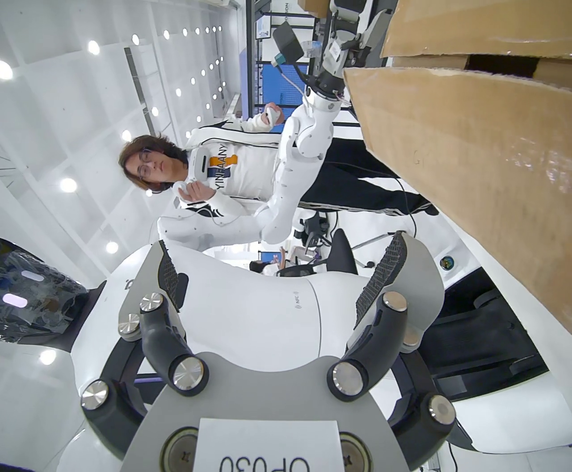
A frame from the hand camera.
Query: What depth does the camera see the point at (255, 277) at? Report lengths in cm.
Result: 46.8cm
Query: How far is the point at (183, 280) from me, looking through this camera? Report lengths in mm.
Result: 398mm
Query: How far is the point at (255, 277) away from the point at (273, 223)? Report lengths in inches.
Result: 8.2in
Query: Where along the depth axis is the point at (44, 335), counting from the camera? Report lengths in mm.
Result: 360mm
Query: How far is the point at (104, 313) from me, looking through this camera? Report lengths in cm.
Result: 33.9cm
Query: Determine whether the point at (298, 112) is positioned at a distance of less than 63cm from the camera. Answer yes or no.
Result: Yes
